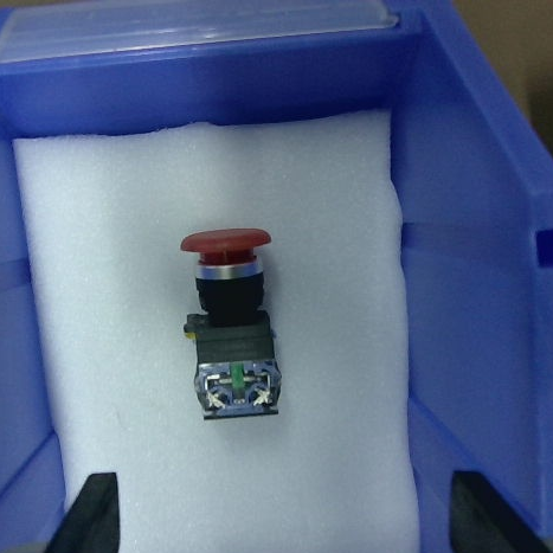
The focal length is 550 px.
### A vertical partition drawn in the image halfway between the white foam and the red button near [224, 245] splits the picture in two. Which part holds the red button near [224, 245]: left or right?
left

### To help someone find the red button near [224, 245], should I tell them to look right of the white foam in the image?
no

